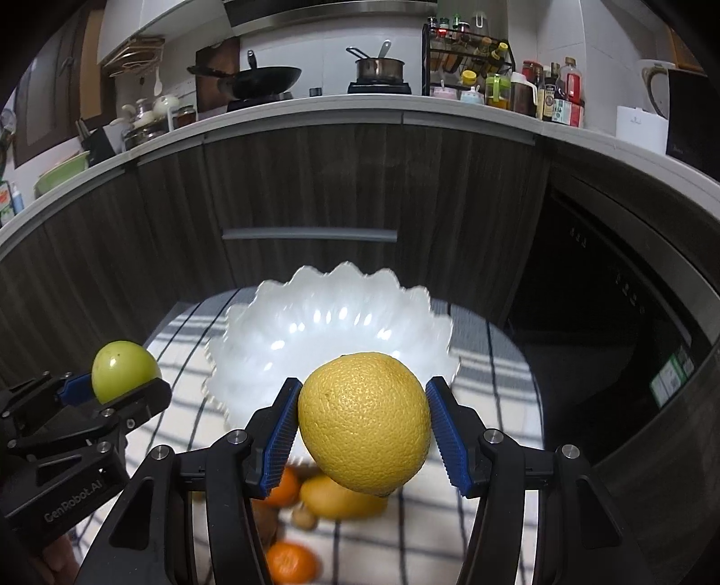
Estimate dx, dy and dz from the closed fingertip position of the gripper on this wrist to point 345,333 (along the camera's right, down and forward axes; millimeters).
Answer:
(-27, -5, 257)

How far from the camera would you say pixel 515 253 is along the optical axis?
2.455 feet

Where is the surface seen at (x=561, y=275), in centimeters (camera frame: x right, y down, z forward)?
(46.2, -8.3, 52.8)

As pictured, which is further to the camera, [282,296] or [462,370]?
[282,296]

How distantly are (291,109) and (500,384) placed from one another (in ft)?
2.420

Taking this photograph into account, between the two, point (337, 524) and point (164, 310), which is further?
point (164, 310)

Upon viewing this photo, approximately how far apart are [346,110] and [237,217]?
18.74 inches

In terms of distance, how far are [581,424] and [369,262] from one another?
0.738m

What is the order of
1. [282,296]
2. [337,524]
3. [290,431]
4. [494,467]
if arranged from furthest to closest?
[282,296], [337,524], [290,431], [494,467]

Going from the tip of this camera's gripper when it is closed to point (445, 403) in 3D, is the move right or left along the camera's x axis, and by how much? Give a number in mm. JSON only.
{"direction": "right", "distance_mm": 27}

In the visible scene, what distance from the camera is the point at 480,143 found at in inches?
22.30

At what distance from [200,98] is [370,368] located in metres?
1.588

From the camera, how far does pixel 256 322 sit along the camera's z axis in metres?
0.357

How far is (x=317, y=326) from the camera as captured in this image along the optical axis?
0.391 meters

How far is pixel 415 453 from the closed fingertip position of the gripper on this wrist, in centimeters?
4.6

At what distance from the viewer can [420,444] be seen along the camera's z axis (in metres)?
0.091

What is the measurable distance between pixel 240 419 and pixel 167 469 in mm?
217

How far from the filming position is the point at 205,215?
79.1 cm

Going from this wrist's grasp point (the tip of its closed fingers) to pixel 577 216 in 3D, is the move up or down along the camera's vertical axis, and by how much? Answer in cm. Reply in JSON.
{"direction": "up", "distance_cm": 23.8}

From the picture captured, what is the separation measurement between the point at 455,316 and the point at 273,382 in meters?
0.284

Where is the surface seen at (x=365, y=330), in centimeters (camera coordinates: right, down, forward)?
(0.2, 2.7, 38.6)

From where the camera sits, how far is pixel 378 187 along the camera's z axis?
69.3 cm

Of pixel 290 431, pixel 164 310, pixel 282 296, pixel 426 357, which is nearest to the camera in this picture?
pixel 290 431

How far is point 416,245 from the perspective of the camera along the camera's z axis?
790 mm

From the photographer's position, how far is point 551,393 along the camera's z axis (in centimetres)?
55.6

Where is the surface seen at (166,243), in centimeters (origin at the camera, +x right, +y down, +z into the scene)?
(-78.6, -26.5, 87.6)

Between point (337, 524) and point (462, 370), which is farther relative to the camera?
point (462, 370)
